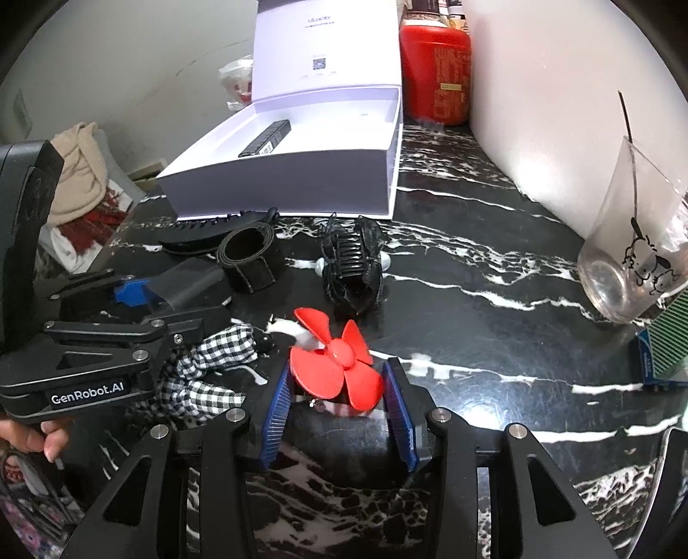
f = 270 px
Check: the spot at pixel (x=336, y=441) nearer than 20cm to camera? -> Yes
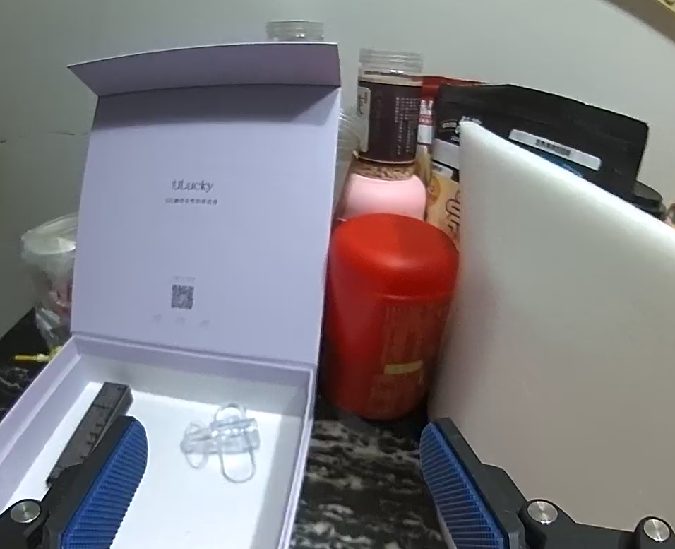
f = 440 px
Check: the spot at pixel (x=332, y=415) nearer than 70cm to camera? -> Yes
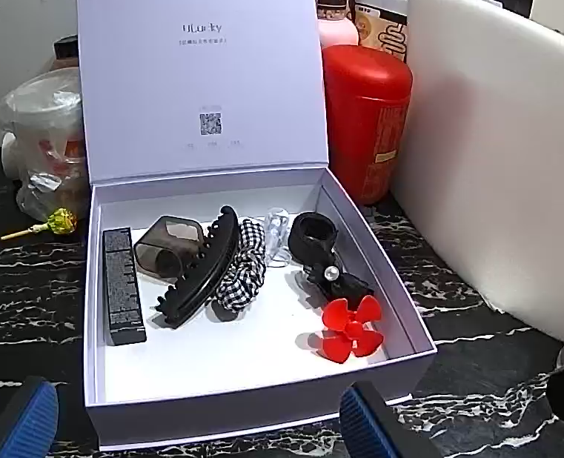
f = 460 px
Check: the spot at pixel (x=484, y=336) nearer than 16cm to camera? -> No
